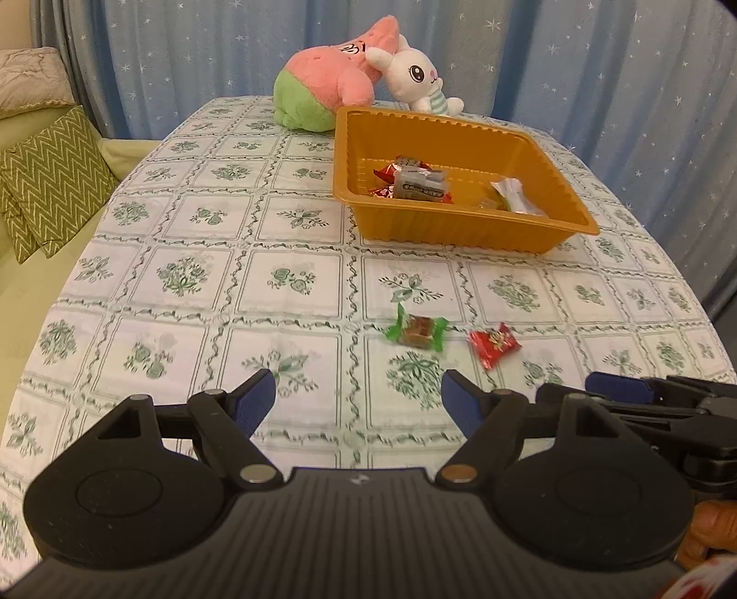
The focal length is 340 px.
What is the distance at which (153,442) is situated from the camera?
64 millimetres

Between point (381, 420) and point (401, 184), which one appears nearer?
point (381, 420)

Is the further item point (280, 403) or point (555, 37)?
point (555, 37)

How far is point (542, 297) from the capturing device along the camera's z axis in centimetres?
30.1

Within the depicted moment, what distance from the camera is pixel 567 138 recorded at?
29.21 inches

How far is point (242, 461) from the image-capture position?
6.3 cm

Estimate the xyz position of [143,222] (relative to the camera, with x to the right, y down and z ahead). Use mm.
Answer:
(-235, -76, 317)

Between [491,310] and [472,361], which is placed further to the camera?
[491,310]

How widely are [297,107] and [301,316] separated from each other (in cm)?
34.1

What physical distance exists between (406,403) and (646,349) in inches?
10.86

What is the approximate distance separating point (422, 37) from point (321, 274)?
0.721m

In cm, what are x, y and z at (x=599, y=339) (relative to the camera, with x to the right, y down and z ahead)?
(23.1, 4.6, 27.0)

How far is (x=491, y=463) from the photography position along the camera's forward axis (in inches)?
2.45

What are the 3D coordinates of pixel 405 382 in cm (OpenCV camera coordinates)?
(3.2, 6.3, 23.2)

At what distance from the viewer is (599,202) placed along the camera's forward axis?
0.461 meters

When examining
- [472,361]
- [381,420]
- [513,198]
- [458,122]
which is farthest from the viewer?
[458,122]

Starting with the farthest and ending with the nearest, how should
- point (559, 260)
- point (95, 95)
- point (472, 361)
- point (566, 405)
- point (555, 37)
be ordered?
1. point (95, 95)
2. point (555, 37)
3. point (559, 260)
4. point (472, 361)
5. point (566, 405)

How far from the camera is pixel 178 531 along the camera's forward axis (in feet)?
0.133

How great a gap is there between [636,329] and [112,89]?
4.974ft

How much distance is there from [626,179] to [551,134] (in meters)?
0.278

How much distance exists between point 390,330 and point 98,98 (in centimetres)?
133.2

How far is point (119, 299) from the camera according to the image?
248 millimetres

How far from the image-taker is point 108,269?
0.268 metres
